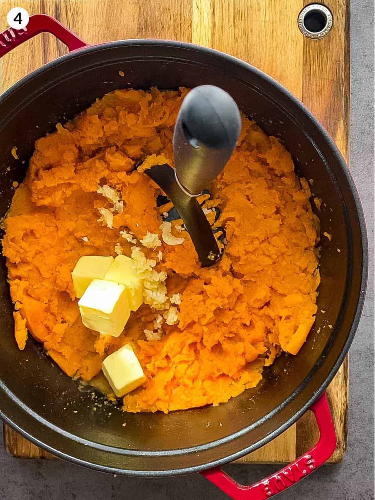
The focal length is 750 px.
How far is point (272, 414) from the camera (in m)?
0.55
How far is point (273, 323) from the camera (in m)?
0.58
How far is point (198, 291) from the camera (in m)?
0.59
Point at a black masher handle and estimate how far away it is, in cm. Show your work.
Position in the image: (204, 137)
Endpoints: (190, 195), (216, 87)
Size in the image = sqrt((216 - 190)^2 + (195 - 87)^2) = 111 px
True size: about 6.0 cm
Distance from the camera = focal length * true size / size in the image = 750 * 6.0 / 111 = 40.5 cm
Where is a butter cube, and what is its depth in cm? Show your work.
Position in the image: (105, 307)
Endpoints: (97, 279), (113, 336)
Size in the image = sqrt((113 - 97)^2 + (336 - 279)^2) = 59 px
True size: about 4.5 cm
Distance from the camera = focal length * true size / size in the image = 750 * 4.5 / 59 = 57.2 cm
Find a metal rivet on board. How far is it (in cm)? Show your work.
Position in the image: (315, 21)
Endpoints: (304, 34), (326, 7)
Size in the image = sqrt((326 - 304)^2 + (34 - 7)^2) = 35 px
True size: about 2.7 cm
Distance from the camera = focal length * true size / size in the image = 750 * 2.7 / 35 = 57.9 cm
